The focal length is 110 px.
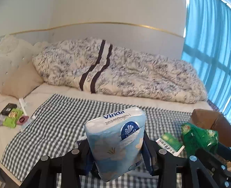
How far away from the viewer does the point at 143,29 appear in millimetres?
1177

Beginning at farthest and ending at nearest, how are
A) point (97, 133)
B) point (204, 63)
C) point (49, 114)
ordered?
point (204, 63)
point (49, 114)
point (97, 133)

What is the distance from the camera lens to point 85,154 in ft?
0.23

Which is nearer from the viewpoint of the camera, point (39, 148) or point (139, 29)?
point (39, 148)

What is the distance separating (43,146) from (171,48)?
1617mm

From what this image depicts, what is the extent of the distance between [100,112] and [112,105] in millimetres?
92

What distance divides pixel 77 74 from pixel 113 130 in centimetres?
76.0

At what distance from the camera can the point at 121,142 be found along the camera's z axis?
7.6 centimetres

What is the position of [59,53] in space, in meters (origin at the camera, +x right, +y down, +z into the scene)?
(-0.510, -0.380, 0.842)

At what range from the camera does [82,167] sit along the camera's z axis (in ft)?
0.20

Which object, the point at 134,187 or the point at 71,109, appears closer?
the point at 134,187

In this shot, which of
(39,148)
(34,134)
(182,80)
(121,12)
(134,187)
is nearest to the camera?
(134,187)

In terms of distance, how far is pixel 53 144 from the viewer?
0.34 meters

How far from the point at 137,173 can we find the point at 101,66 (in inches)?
32.85

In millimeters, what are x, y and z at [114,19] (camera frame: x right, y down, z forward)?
(-18, -993, 1168)

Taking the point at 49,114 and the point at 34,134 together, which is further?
the point at 49,114

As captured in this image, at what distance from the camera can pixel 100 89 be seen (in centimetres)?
71.8

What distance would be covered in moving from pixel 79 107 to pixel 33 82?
55.3 cm

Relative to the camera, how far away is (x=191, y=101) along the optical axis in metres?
0.65

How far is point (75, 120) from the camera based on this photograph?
0.47m

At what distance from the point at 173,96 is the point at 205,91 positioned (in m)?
0.35

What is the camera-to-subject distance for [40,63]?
0.76m

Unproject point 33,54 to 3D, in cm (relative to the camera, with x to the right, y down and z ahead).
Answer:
(-105.7, -53.7, 102.3)
